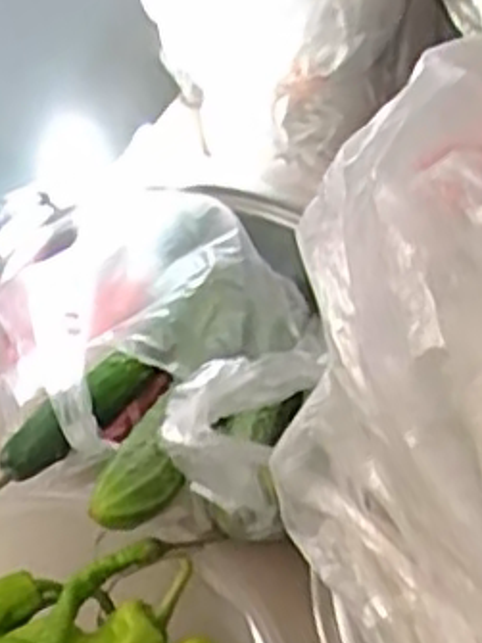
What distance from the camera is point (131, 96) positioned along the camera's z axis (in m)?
1.540

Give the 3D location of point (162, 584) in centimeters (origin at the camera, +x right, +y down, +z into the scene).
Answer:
(-3.9, 13.1, 54.0)

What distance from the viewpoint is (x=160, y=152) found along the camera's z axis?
0.890m

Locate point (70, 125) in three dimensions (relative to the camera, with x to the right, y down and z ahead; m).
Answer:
(-0.241, -0.276, 1.539)

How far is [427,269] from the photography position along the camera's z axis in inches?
10.93

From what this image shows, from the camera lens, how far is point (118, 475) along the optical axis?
0.514m

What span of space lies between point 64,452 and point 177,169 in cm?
36.6

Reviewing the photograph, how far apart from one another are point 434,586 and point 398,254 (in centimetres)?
10.5

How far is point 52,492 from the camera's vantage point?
22.20 inches

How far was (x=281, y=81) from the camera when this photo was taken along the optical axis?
32.83 inches

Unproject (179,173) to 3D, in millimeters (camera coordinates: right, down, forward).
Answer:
(-50, -118, 882)

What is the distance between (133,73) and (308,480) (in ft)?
4.056

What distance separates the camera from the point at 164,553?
0.544 meters

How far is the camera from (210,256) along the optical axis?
0.640 meters

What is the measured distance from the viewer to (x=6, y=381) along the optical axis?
599 mm
